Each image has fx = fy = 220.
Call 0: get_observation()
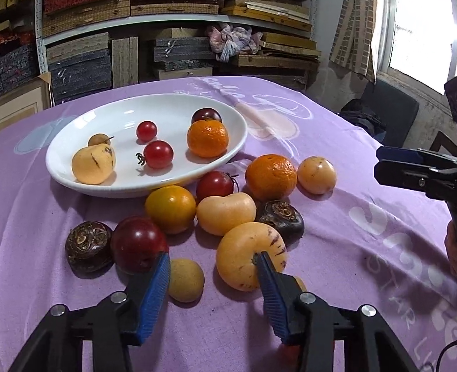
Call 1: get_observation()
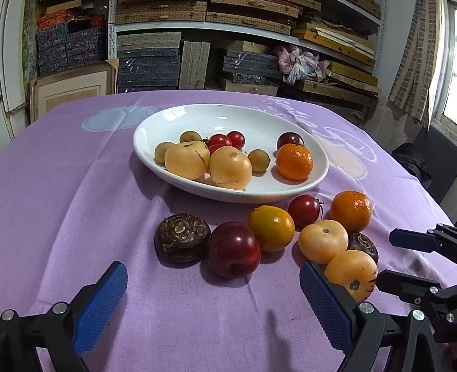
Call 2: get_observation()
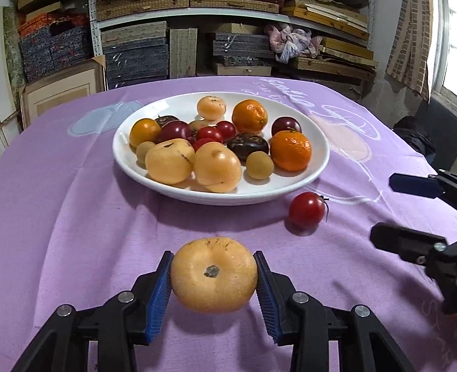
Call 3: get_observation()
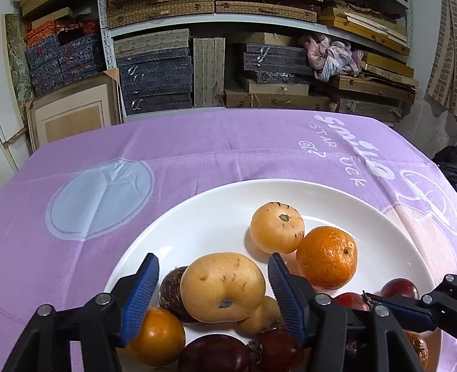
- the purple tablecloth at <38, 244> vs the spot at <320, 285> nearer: spot at <320, 285>
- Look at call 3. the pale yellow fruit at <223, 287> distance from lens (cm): 10.1
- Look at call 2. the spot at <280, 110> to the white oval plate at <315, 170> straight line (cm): 15.5
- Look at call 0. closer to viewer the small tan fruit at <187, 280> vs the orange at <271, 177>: small tan fruit
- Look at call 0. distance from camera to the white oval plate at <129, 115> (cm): 31.6
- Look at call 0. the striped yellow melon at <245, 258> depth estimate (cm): 12.4
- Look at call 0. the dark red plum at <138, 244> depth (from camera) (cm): 11.8
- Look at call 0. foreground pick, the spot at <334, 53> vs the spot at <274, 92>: spot at <274, 92>
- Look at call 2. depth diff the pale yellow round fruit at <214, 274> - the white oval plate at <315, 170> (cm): -10.6
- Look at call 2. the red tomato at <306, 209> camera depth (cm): 16.9
